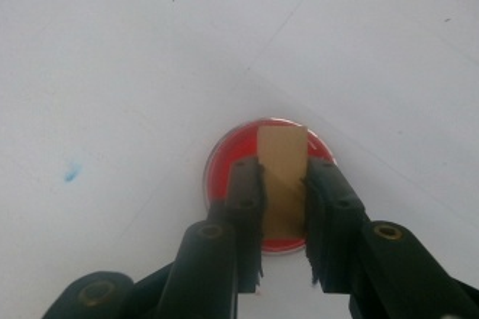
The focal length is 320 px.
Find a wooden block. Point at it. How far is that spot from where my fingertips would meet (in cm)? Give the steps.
Where the fingertips would meet: at (279, 192), depth: about 11.2 cm
Wooden block: at (282, 141), depth: about 9.4 cm
Forward = object depth - fingertip depth = 9.4 - 11.2 = -1.8 cm
Right of the fingertips: about -0.1 cm
Down from the fingertips: about -1.6 cm
Distance = sqrt(forward^2 + right^2 + down^2) = sqrt((-1.8)^2 + (-0.1)^2 + (-1.6)^2) = 2.4 cm
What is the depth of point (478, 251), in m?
0.20
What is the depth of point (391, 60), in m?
0.22
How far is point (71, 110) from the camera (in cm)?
19.2
